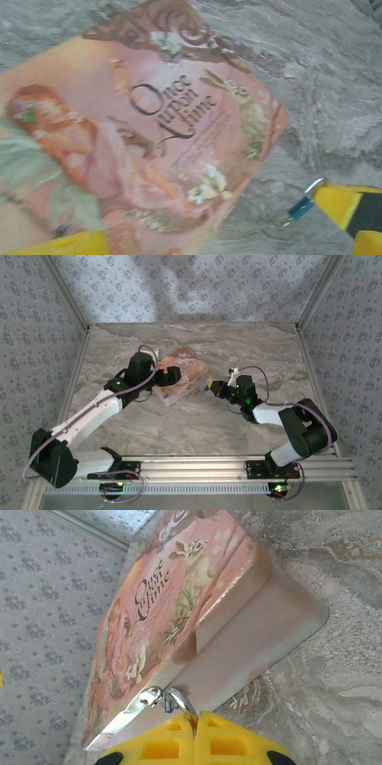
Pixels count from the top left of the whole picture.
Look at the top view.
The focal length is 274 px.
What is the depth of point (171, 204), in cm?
20.0
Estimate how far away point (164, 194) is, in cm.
20.0
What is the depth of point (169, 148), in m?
0.214
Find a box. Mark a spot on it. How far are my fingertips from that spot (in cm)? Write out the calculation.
Where the fingertips would meet: at (230, 246), depth ~ 9.3 cm
Box: at (140, 130), depth ~ 20.7 cm
Forward = object depth - fingertip depth = 20.7 - 9.3 = 11.4 cm
Right of the fingertips ~ -6.6 cm
Down from the fingertips ~ -4.6 cm
Straight-line distance = sqrt(forward**2 + right**2 + down**2) = sqrt(11.4**2 + (-6.6)**2 + (-4.6)**2) = 14.0 cm
